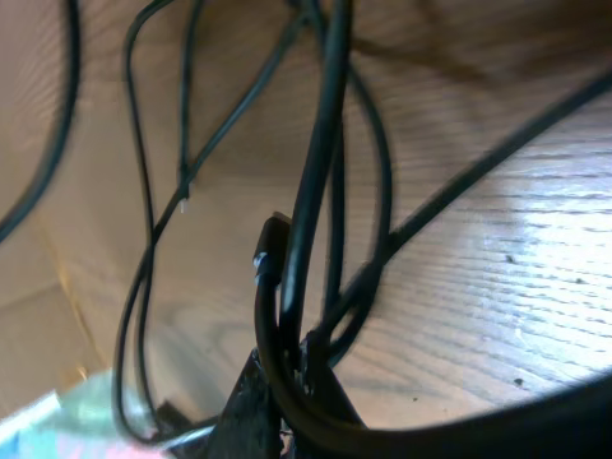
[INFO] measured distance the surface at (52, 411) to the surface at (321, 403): 947 mm.
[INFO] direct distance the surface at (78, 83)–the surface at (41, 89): 130 mm.
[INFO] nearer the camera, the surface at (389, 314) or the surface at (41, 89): The surface at (389, 314).
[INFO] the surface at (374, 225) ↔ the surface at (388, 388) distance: 88 mm.
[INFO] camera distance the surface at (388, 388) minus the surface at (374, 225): 35 mm.
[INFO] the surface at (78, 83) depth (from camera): 344 mm.
